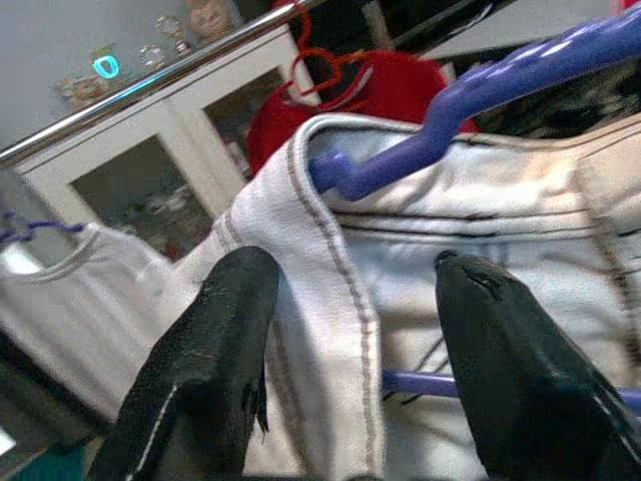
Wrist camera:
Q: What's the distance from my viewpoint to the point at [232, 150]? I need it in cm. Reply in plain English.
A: The camera is separated from the point at [232, 150] by 103.7cm.
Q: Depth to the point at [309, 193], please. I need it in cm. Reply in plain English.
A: In camera coordinates, the point at [309, 193] has a depth of 9.4cm.
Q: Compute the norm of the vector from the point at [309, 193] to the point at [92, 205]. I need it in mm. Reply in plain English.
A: The vector from the point at [309, 193] to the point at [92, 205] has a length of 1026mm.
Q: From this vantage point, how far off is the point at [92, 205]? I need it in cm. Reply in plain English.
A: The point at [92, 205] lies at roughly 95.5cm from the camera.
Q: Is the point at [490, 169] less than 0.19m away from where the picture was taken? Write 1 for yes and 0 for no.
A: 1
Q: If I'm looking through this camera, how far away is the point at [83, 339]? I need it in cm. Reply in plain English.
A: In camera coordinates, the point at [83, 339] has a depth of 56.9cm.
